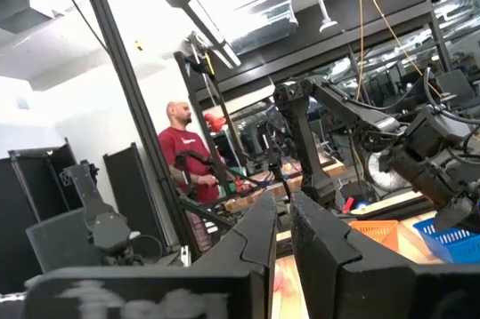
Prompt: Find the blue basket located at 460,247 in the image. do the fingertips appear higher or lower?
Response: Higher.

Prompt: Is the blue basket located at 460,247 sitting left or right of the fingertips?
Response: Right.

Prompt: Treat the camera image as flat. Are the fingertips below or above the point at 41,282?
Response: Above.

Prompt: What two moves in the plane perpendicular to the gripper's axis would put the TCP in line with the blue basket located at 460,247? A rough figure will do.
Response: 0.29 m to the right, 0.22 m down.

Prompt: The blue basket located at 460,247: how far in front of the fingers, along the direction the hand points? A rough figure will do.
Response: 0.26 m.

